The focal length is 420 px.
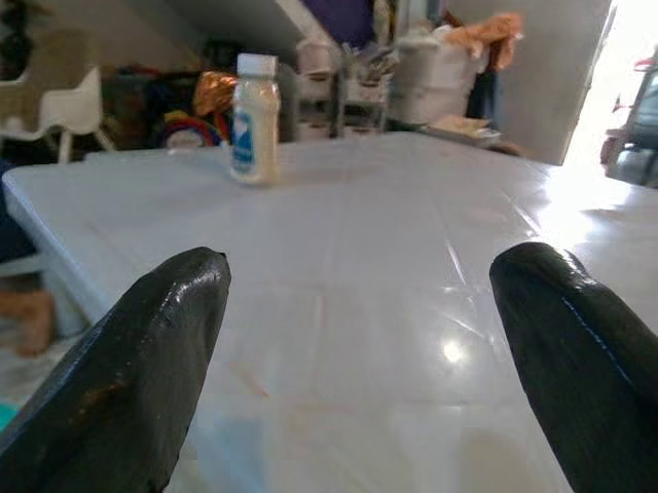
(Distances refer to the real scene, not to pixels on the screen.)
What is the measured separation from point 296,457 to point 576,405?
0.441 feet

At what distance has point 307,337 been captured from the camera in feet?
0.819

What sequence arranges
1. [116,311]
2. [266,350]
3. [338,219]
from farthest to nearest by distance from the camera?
[338,219] → [266,350] → [116,311]

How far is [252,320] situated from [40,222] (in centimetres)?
24.7

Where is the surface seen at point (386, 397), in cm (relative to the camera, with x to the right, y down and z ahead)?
(2.9, 8.0, 21.3)

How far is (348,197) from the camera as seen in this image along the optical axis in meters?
0.495

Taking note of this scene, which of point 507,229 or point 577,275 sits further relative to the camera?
point 507,229

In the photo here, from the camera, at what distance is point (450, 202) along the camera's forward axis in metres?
0.519

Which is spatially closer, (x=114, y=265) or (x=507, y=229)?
(x=114, y=265)

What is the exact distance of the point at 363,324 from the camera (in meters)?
0.269

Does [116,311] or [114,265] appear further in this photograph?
[114,265]

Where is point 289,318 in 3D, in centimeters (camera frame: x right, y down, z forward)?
(-2.5, 4.9, 26.4)

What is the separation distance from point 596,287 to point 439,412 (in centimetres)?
15.2

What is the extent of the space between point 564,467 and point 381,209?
403 mm

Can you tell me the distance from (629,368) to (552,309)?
0.017m

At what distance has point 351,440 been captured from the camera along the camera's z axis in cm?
18.7

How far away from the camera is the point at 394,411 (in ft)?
0.675

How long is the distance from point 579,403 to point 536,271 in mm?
26

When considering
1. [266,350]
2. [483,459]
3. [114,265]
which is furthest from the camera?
[114,265]

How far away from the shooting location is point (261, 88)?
442 mm

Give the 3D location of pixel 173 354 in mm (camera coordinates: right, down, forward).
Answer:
(-26, 19, 70)

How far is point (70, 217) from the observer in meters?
0.384

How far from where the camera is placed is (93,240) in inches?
13.57
